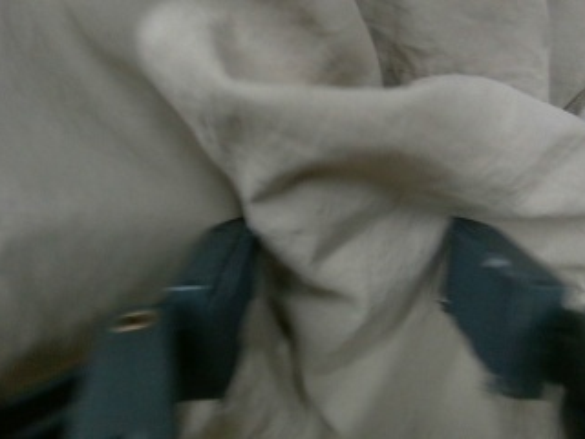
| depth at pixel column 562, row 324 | 6.5 cm |
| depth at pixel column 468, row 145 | 8.4 cm |
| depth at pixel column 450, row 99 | 8.2 cm |
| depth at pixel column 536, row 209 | 9.0 cm |
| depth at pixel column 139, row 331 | 6.5 cm |
